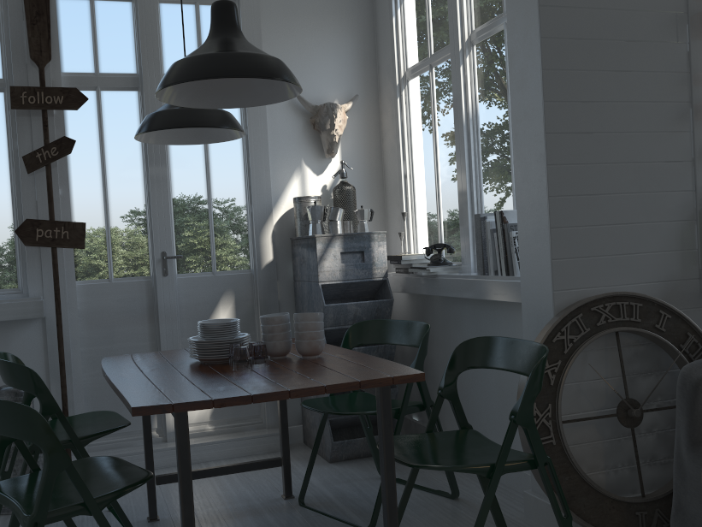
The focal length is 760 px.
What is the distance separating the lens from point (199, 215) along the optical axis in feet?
17.8

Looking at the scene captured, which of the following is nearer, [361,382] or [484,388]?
[361,382]

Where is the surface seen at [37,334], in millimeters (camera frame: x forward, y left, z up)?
(4987, 2096, -477)

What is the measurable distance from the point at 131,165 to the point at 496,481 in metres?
3.52

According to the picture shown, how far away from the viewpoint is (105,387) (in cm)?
518

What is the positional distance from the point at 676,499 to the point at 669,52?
2142 millimetres

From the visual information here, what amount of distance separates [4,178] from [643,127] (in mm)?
3924

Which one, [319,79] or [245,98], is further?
[319,79]

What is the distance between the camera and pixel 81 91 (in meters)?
5.14

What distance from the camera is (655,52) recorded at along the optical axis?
3813 mm

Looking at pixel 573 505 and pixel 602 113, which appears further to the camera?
pixel 602 113

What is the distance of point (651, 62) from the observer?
3.80m

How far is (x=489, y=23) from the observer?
4.42m

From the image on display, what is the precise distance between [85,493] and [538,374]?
1717 millimetres

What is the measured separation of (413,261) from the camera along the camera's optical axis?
16.7ft

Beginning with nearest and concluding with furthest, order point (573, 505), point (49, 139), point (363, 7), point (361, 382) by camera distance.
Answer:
point (361, 382)
point (573, 505)
point (49, 139)
point (363, 7)

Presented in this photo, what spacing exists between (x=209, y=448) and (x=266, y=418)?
1.63 feet

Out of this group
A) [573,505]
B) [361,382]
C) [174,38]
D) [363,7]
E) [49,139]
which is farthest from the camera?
[363,7]

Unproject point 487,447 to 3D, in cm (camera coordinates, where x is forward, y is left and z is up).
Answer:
(316, -57, -77)

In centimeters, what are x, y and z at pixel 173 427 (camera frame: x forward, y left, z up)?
(528, 125, -115)

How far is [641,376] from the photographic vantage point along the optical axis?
379 cm

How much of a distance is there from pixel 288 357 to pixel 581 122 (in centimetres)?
179

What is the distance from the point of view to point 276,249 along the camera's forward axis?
18.2ft
